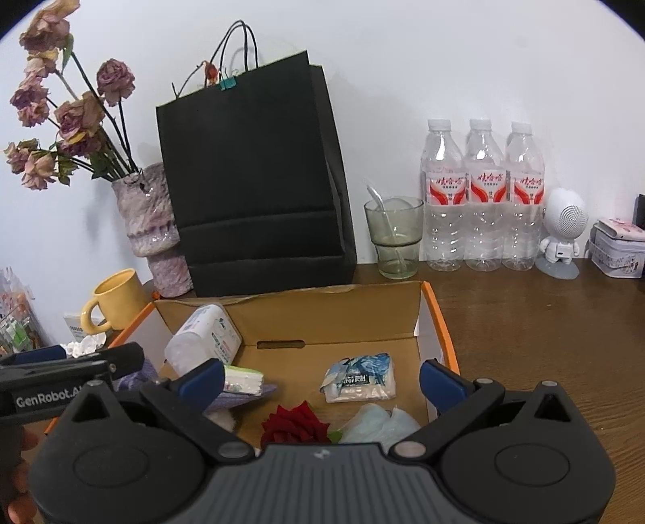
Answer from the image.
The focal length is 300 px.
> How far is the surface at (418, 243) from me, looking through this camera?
0.412 m
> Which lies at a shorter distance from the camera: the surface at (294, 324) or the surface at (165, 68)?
The surface at (294, 324)
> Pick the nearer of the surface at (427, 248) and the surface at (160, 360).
The surface at (160, 360)
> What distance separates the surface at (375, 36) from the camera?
0.312 m
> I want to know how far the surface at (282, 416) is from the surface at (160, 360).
0.225 m
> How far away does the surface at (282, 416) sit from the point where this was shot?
0.197 m
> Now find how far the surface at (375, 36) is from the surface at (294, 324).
0.417 m
